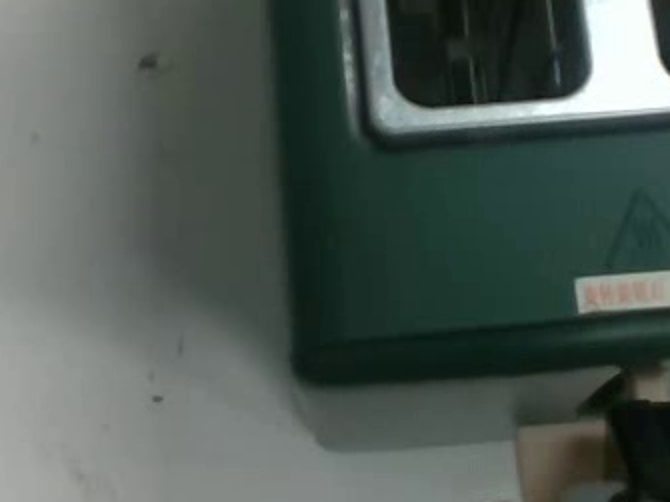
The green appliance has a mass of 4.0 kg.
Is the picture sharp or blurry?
The picture is somewhat blurry.

How much distance separates the camera from the point near x=573, y=461? Report lengths in m. Roughly is fine. Use a full sentence.
By my estimate, the point near x=573, y=461 is 0.20 m from the camera.

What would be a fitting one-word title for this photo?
Toaster

Find the distance between point x=515, y=253 and the camera. Report lengths in m. Roughly is fine. Use a full sentence.
Looking through the camera, point x=515, y=253 is about 0.20 m away.

Tell me how much more distant point x=227, y=397 is than the toaster near x=615, y=253. Report lengths in m. Roughly is fine. Use a full sentence.
The range offset of point x=227, y=397 beyond the toaster near x=615, y=253 is 0.14 m.

What's the distance to point x=605, y=141 from the camera position? Report lengths in m. Roughly is fine. Use a full sentence.
Point x=605, y=141 is at a depth of 0.21 m.

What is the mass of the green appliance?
The green appliance has a mass of 4.0 kg.

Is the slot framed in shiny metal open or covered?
Open at the top

